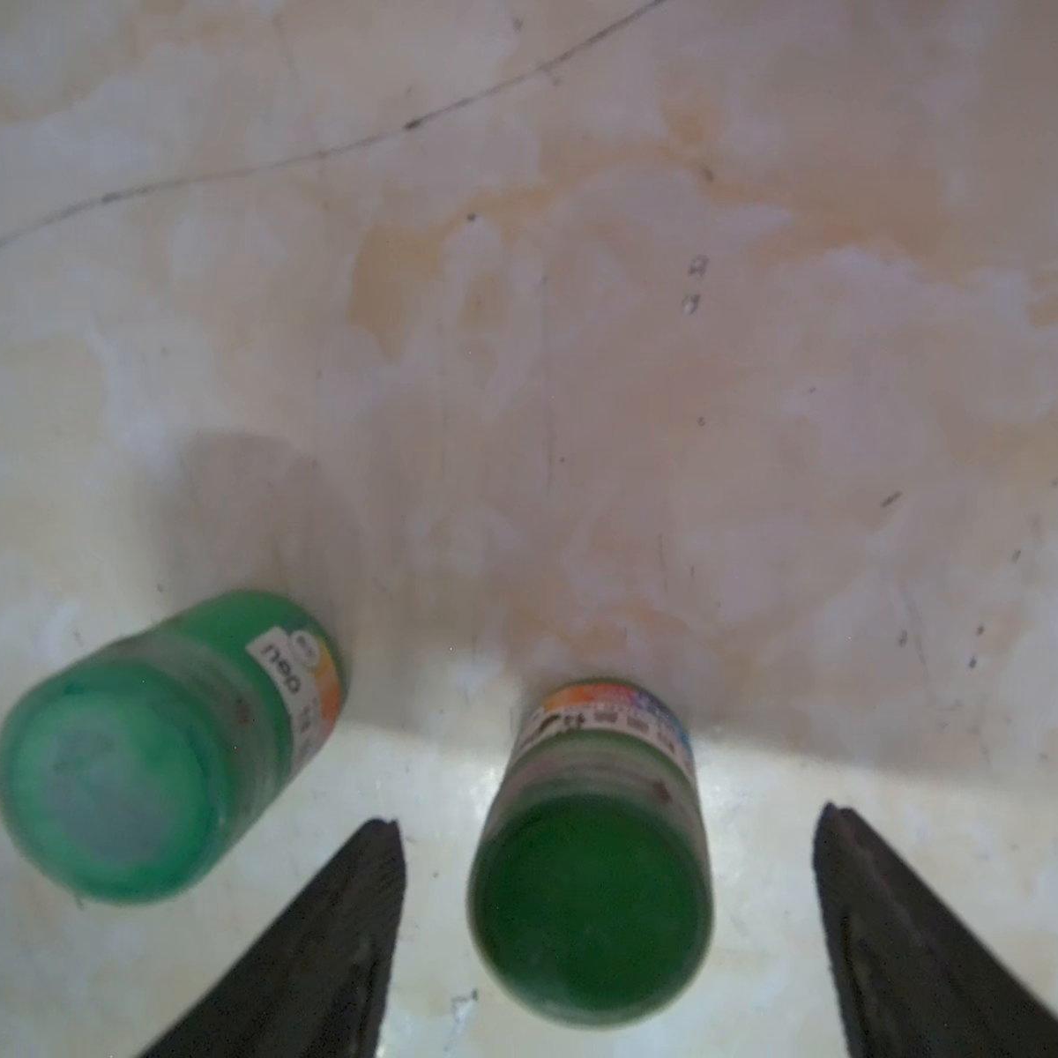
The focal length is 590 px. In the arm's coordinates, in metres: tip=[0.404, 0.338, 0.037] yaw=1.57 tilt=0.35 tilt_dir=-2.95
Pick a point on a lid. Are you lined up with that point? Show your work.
Lid: at (587, 901)
Spot straight below the gripper: (609, 848)
Error right in the picture ≈ -0.001 m
Error up in the picture ≈ 0.007 m, ignoring height (the point only appears below the landing spot because of the viewpoint)
Picture right, in the arm's axes = (cos(yaw), sin(yaw)) = (cos(1.57), sin(1.57)) = (0.001, 1.000)
Picture up, in the arm's axes = (-sin(yaw), cos(yaw)) = (-1.000, 0.001)
Move = error right × picture right + error up × picture up = -0.001 × (0.001, 1.000) + 0.007 × (-1.000, 0.001) = (-0.007, -0.001) m
Goal = tip + move = (0.404, 0.338) + (-0.007, -0.001) = (0.397, 0.337) m
Distance to move = √((-0.007)² + (-0.001)²) = 0.007 m
Lined up (within 0.02 m)? 0.007 < 0.02, so yes
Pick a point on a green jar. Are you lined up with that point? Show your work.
Green jar: at (152, 747)
Spot straight below the gripper: (609, 848)
Error right in the picture ≈ -0.058 m
Error up in the picture ≈ 0.024 m
Picture right, in the arm's axes = (cos(yaw), sin(yaw)) = (cos(1.57), sin(1.57)) = (0.001, 1.000)
Picture up, in the arm's axes = (-sin(yaw), cos(yaw)) = (-1.000, 0.001)
Move = error right × picture right + error up × picture up = -0.058 × (0.001, 1.000) + 0.024 × (-1.000, 0.001) = (-0.024, -0.058) m
Goal = tip + move = (0.404, 0.338) + (-0.024, -0.058) = (0.380, 0.280) m
Distance to move = √((-0.024)² + (-0.058)²) = 0.063 m
Lined up (within 0.02 m)? 0.063 ≥ 0.02, so no
